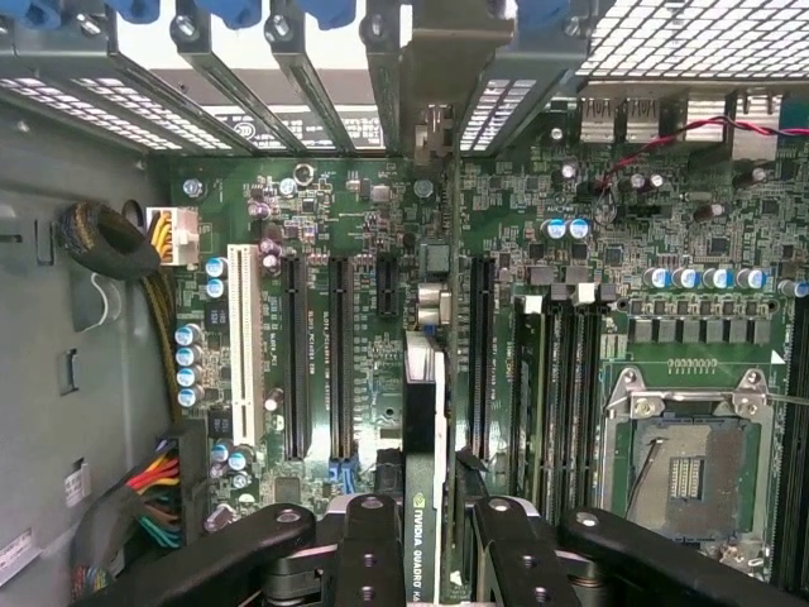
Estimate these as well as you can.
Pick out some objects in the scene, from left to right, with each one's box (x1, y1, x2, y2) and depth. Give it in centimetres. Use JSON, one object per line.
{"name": "multicolored wire bundle", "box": [126, 443, 181, 549], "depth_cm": 19.5}
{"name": "multicolored wire bundle", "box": [149, 211, 172, 262], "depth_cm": 19.0}
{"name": "green motherboard", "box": [172, 142, 809, 578], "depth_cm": 22.0}
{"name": "silver capacitor", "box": [204, 503, 236, 534], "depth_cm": 22.8}
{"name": "white PCI slot", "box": [228, 245, 264, 446], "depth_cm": 20.6}
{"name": "silver capacitor", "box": [228, 445, 254, 472], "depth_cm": 22.1}
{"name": "silver capacitor", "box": [231, 472, 252, 489], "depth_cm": 22.7}
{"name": "silver capacitor", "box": [248, 202, 271, 220], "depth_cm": 20.6}
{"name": "silver capacitor", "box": [264, 388, 283, 412], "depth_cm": 21.9}
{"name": "black PCI express slot", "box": [282, 257, 312, 460], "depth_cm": 22.2}
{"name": "black PCI express slot", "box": [329, 257, 354, 460], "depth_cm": 21.2}
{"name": "black PCI express slot", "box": [375, 253, 398, 317], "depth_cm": 21.0}
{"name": "black memory slot", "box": [468, 257, 496, 462], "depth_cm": 21.3}
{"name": "black memory slot", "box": [535, 311, 561, 522], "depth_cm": 22.5}
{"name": "black memory slot", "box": [554, 305, 581, 516], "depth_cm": 22.2}
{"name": "black memory slot", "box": [569, 306, 602, 508], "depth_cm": 22.3}
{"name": "black memory slot", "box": [771, 300, 809, 598], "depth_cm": 22.9}

